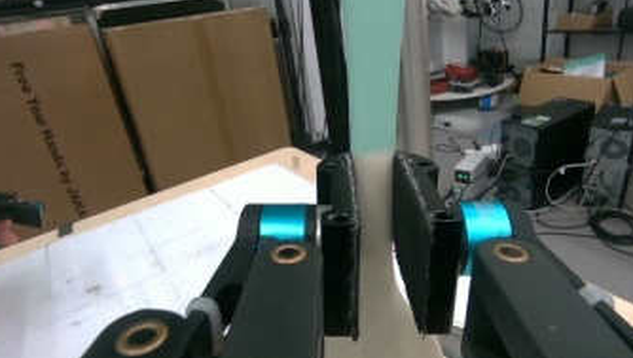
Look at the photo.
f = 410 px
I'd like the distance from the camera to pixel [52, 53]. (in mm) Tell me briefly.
In camera coordinates, pixel [52, 53] has a depth of 1711mm.
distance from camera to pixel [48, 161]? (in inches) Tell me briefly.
The camera is separated from pixel [48, 161] by 71.1in.
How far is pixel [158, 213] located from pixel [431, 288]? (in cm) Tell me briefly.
The straight-line distance between pixel [158, 213] and pixel [431, 288] is 66.0cm.
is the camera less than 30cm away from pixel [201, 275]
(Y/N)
N
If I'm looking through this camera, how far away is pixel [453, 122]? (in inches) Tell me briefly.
The estimated depth of pixel [453, 122] from the camera is 106.9in.
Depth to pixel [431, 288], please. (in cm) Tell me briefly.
The z-distance from the camera to pixel [431, 288] is 7.6cm.
